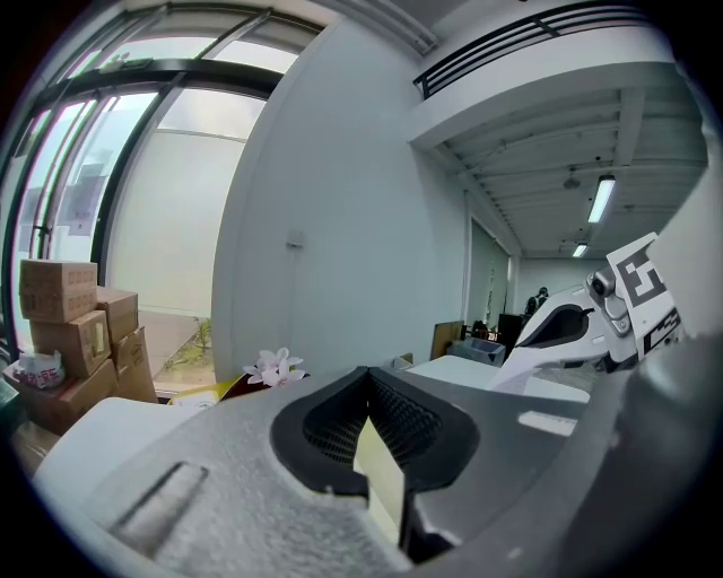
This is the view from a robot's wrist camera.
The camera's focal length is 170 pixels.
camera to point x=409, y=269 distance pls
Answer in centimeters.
130 centimeters.
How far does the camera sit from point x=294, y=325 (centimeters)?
84 centimeters.
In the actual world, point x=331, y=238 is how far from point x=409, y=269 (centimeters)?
67 centimeters.
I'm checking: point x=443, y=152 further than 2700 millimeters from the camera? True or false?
False.
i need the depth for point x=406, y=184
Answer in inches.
49 inches.
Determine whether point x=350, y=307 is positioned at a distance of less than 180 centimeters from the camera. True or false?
True.
